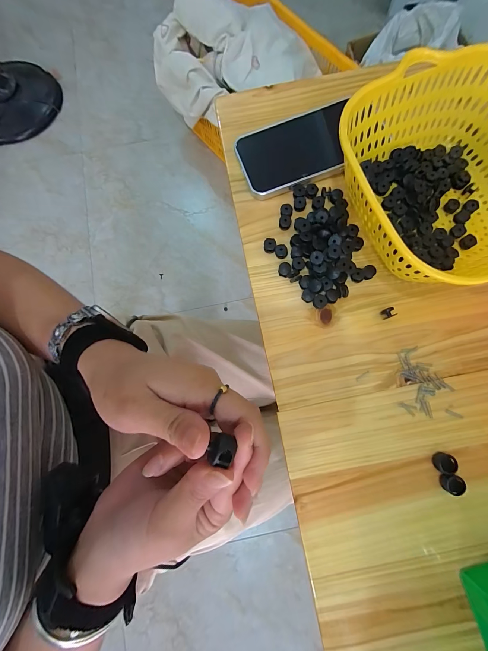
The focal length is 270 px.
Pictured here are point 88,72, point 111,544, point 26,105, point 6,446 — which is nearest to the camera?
point 111,544

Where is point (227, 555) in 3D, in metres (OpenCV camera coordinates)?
(-0.048, 0.771, 0.895)

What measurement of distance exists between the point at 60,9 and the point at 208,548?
2.414 meters

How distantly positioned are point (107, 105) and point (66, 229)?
66.0 cm

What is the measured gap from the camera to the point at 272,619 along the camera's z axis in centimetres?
84.1

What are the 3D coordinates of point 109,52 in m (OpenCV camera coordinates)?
(-0.649, -1.336, 1.365)

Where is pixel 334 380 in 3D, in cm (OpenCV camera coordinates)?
(9.1, 5.5, 26.0)

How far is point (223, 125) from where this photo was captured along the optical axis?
32.9 centimetres

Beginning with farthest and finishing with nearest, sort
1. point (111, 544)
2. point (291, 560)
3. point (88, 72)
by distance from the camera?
point (88, 72)
point (291, 560)
point (111, 544)

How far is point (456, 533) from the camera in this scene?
22.3 centimetres

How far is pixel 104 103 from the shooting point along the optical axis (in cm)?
133.4

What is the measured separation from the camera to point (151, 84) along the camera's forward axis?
1.272 meters

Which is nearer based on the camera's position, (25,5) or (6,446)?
(6,446)

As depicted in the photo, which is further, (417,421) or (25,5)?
(25,5)

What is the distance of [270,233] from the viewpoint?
11.69 inches

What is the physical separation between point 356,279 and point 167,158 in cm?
129.3

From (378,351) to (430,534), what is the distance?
0.539 ft

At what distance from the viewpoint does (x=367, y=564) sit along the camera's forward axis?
225 millimetres

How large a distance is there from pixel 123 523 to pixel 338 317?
0.772 feet

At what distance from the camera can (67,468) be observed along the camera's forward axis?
0.718 ft

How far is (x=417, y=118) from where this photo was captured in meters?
0.264

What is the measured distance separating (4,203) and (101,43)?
92.6cm

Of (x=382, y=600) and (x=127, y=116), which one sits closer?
(x=382, y=600)
